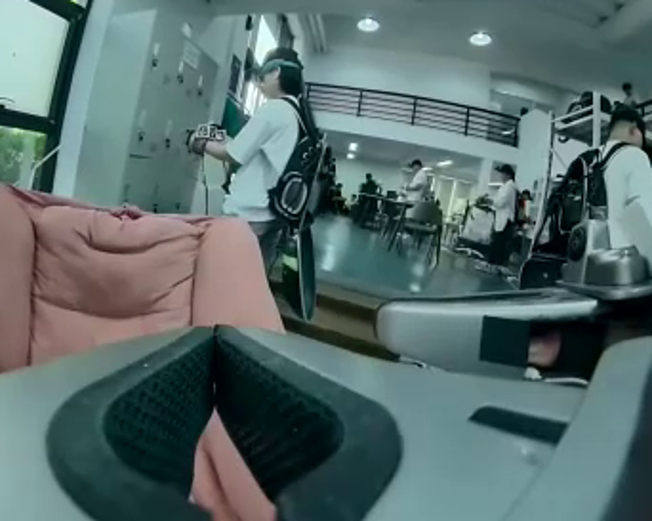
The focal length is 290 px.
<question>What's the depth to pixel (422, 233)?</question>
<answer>That's 416.8 centimetres.</answer>
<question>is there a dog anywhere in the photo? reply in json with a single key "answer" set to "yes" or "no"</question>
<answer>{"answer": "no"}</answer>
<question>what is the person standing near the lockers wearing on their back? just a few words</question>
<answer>a black backpack</answer>
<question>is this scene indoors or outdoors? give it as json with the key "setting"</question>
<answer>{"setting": "indoors"}</answer>
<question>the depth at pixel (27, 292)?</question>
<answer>Its depth is about 36.1 centimetres.</answer>
